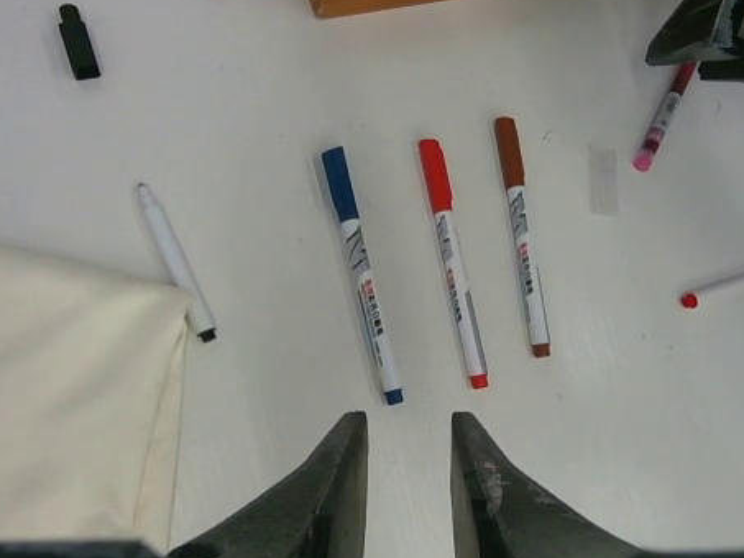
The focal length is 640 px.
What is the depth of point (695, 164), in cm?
42.1
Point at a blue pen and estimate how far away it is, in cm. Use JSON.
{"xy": [335, 169], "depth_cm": 33.5}
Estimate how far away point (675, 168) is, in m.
0.41
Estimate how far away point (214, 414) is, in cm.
31.2
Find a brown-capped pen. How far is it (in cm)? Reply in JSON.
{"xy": [508, 141], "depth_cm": 36.9}
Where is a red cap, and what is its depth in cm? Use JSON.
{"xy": [437, 182], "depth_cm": 35.3}
